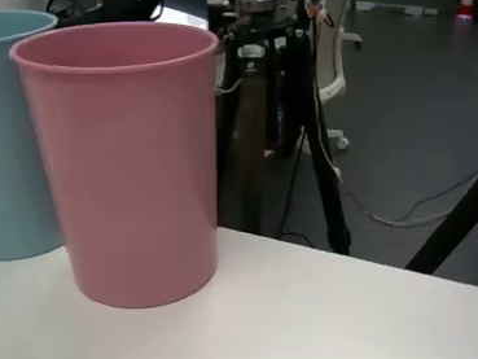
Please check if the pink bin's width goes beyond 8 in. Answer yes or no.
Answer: No
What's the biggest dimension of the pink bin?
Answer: I'd guess 10.3 in.
